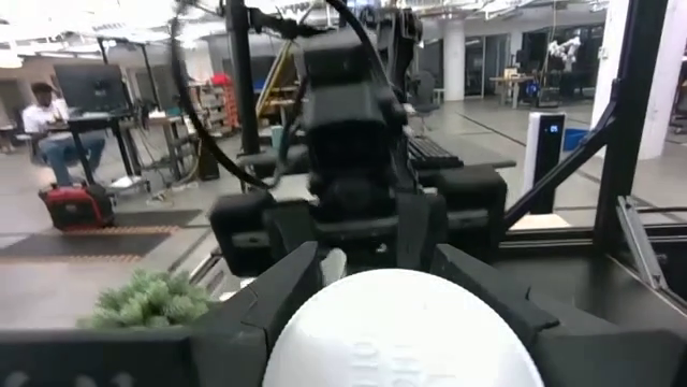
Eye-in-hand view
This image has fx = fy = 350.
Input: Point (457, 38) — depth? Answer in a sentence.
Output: I'd estimate 4.47 meters.
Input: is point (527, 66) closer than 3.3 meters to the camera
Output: no
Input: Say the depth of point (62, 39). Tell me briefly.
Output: About 4.04 meters from the camera.
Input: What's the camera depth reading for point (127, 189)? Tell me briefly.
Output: Maybe 3.57 meters.
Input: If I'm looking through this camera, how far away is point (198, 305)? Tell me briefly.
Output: Looks like 0.38 meters.
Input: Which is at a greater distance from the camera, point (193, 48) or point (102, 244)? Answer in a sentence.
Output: The farther one is point (193, 48).
